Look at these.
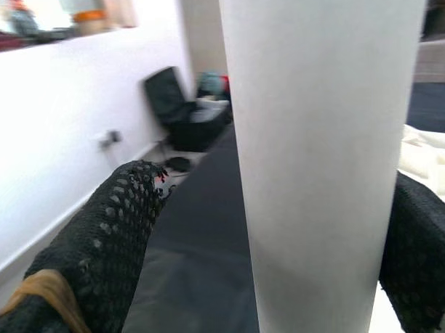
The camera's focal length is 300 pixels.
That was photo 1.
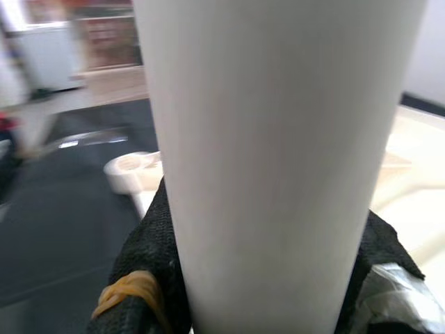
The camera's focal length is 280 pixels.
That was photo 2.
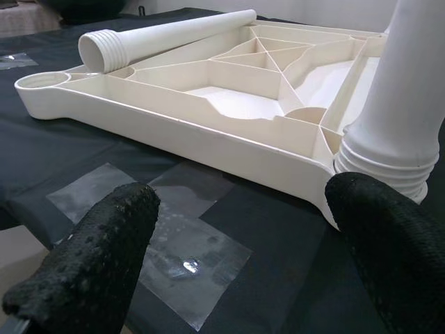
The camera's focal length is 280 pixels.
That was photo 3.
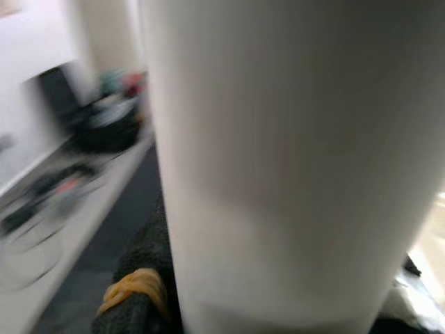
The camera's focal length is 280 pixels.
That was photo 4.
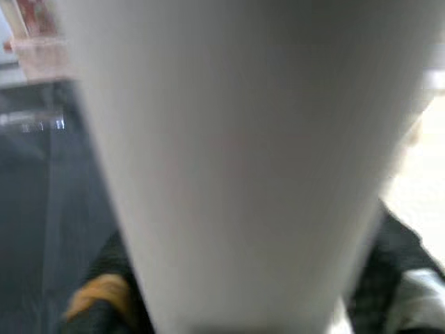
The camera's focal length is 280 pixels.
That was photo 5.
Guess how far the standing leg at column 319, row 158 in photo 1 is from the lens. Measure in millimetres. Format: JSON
{"estimate_mm": 54}
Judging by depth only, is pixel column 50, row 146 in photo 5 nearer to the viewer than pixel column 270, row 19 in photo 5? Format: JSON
{"estimate": false}
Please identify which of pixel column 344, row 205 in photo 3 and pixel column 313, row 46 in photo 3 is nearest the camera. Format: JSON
{"estimate": "pixel column 344, row 205 in photo 3"}
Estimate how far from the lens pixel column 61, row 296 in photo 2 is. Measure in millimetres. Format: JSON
{"estimate_mm": 230}
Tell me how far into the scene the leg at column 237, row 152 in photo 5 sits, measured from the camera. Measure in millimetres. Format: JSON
{"estimate_mm": 42}
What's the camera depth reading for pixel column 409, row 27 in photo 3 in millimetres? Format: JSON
{"estimate_mm": 113}
